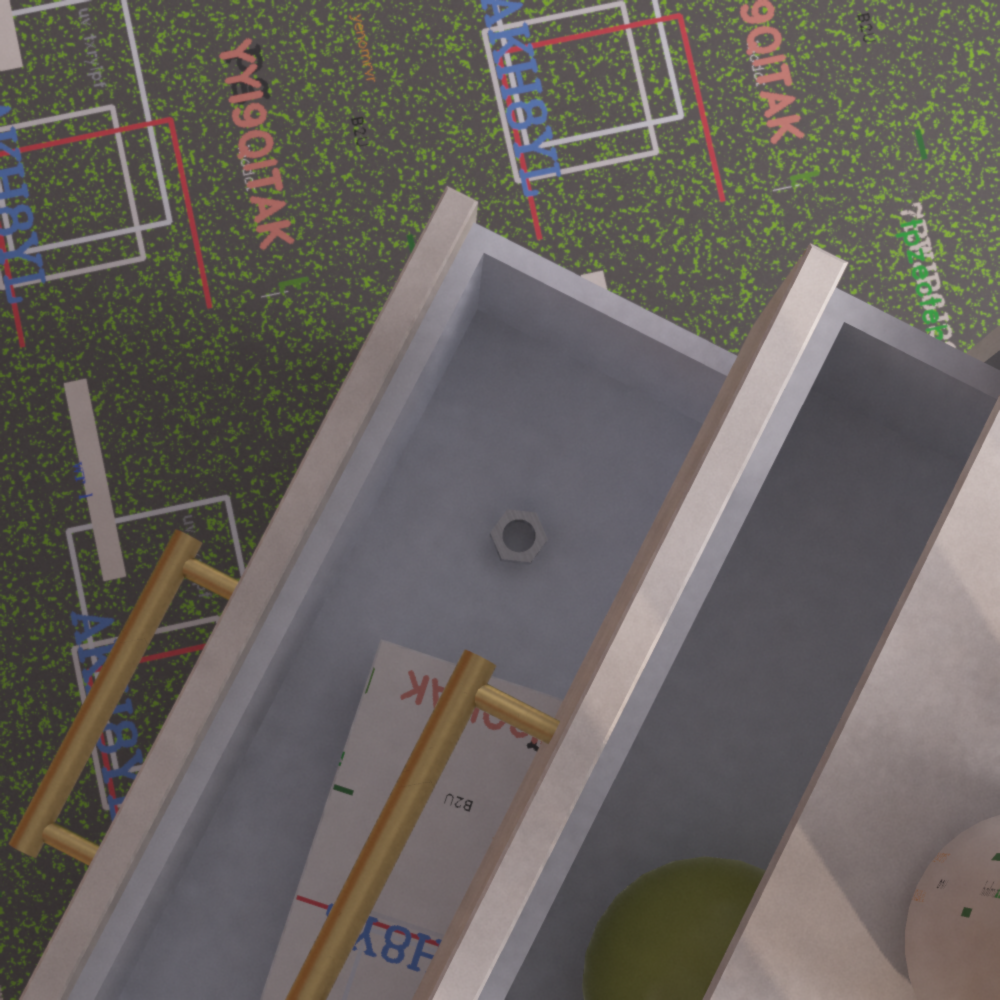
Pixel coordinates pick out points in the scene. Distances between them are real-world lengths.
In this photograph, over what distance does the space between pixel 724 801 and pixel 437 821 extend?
0.12m

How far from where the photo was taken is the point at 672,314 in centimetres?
118.2

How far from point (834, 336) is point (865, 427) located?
0.355 ft

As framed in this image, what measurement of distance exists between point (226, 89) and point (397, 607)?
0.31m

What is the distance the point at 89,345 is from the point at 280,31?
169 millimetres

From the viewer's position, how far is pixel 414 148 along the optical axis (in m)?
1.19

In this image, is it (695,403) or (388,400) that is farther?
(695,403)

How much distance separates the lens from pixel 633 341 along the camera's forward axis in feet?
3.04

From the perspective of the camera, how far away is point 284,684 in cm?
99.2

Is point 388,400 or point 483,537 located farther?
point 483,537

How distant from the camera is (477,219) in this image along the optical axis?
1.19 meters

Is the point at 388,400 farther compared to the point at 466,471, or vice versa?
the point at 466,471

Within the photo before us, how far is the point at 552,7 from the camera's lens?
1197 mm

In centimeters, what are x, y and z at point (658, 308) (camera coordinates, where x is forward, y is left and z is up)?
(118.2, -7.2, 8.7)

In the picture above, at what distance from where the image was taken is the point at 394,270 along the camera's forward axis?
3.874ft

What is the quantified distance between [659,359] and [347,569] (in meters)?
0.15

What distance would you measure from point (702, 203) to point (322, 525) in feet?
1.19

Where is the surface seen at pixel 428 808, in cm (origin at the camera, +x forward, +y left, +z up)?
(92.1, 2.5, -10.9)

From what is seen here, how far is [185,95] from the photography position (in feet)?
3.90

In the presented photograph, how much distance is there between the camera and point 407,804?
2.531 ft

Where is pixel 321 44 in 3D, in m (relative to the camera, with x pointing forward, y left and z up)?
(1.192, 0.082, 0.209)
